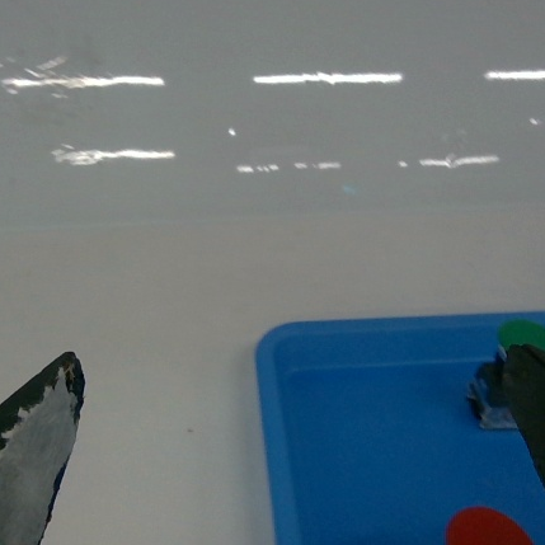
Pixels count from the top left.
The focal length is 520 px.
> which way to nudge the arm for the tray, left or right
Right.
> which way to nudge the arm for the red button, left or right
Right.
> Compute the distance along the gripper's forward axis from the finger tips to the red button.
Approximately 2.3 inches.
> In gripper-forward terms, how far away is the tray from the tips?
Approximately 5.9 inches.
